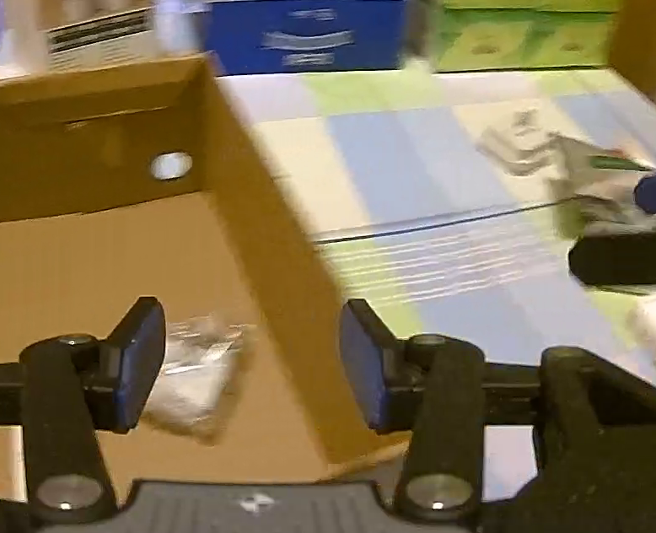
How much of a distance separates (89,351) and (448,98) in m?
0.640

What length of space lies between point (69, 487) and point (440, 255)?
0.453 m

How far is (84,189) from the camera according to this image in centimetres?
47.1

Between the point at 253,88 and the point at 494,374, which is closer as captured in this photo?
the point at 494,374

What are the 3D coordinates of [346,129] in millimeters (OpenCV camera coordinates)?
(20, -136, 616)

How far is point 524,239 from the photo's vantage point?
525 mm

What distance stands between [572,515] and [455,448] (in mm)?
19

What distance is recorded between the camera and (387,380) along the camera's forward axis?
10.2 cm

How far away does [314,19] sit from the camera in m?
0.646

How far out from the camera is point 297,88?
0.662 metres

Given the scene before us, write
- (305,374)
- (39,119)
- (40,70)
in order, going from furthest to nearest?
(40,70), (39,119), (305,374)

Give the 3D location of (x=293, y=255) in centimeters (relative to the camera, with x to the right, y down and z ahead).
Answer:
(-1.9, -0.6, 34.3)

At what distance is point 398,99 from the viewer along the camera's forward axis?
0.670m

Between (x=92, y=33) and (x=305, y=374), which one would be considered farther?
(x=92, y=33)

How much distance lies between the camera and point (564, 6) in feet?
2.271

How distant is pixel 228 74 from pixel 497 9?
32.5cm

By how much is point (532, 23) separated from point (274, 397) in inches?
22.22

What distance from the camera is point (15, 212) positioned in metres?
0.460

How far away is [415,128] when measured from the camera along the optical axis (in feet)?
2.071

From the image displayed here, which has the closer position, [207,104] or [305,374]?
[305,374]

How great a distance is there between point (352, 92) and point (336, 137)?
93mm

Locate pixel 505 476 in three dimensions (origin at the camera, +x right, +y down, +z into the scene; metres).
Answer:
(0.108, 0.129, 0.355)

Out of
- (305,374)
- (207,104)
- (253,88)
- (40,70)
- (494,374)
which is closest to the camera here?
(494,374)
